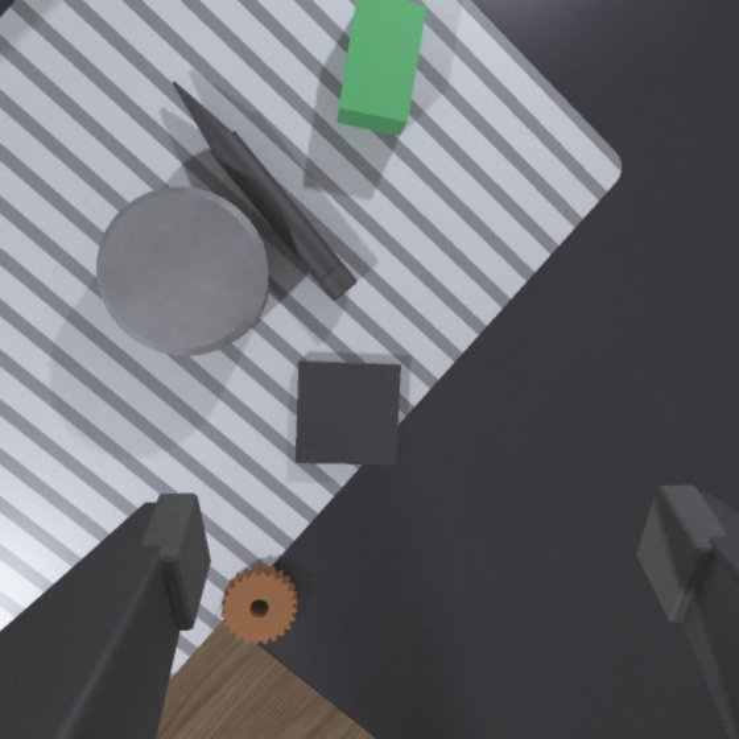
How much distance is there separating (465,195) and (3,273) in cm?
25.8

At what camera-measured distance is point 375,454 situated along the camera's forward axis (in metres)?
0.356

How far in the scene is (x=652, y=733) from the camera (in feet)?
1.314

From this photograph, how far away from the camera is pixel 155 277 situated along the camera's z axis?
306mm

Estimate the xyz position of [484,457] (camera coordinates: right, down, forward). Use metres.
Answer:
(0.070, 0.053, 0.370)

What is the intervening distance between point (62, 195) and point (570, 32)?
29.8 cm

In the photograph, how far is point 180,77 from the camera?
1.087 ft

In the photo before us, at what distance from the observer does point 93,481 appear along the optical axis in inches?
13.67

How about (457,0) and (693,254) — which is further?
(693,254)

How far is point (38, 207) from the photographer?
330 millimetres

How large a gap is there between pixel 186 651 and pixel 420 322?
23.7 centimetres

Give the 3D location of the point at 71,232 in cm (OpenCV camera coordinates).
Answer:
(-16.1, -7.4, 33.3)

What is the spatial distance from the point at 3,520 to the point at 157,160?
218mm

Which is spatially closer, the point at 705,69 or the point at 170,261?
the point at 170,261

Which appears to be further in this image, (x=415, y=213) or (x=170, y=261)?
(x=415, y=213)

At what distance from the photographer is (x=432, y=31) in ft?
1.125

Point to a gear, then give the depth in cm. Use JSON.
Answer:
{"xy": [254, 616], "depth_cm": 35.3}

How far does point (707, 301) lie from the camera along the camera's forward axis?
0.376m

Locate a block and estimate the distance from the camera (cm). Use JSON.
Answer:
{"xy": [382, 65], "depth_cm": 31.7}

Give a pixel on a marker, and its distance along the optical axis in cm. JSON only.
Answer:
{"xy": [271, 199], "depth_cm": 32.5}

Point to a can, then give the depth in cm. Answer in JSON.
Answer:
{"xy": [182, 271], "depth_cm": 30.7}

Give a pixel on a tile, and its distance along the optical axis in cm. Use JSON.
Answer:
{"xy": [347, 412], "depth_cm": 35.2}
